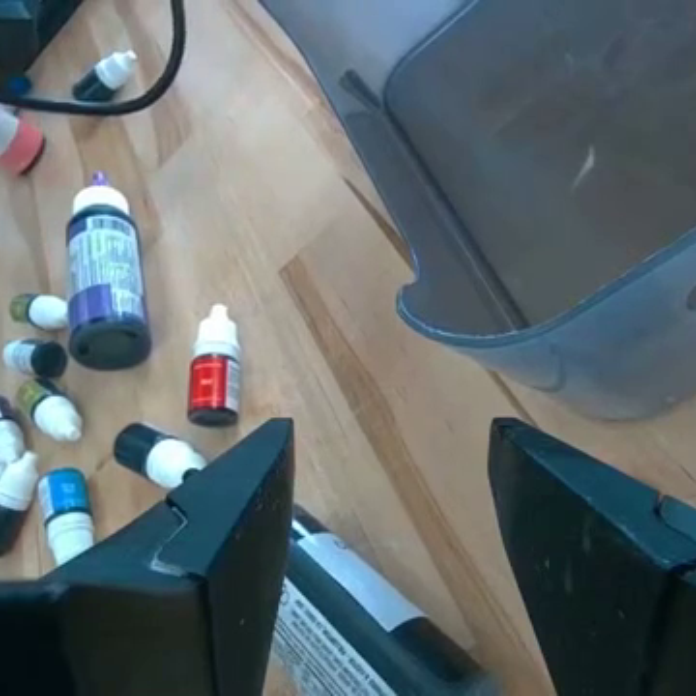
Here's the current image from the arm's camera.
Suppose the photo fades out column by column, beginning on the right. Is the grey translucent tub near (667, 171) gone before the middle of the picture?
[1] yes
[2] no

[1] yes

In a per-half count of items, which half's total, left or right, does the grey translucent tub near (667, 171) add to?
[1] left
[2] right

[2] right

